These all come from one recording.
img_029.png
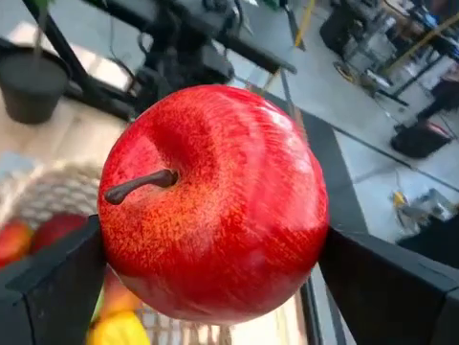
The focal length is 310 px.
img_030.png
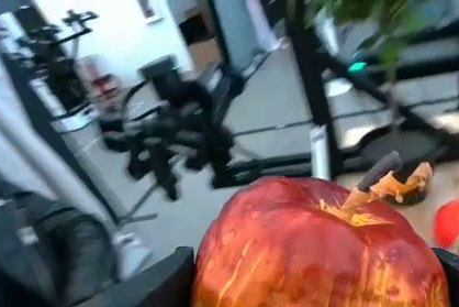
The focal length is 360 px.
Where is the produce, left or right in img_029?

Left.

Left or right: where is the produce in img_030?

Right.

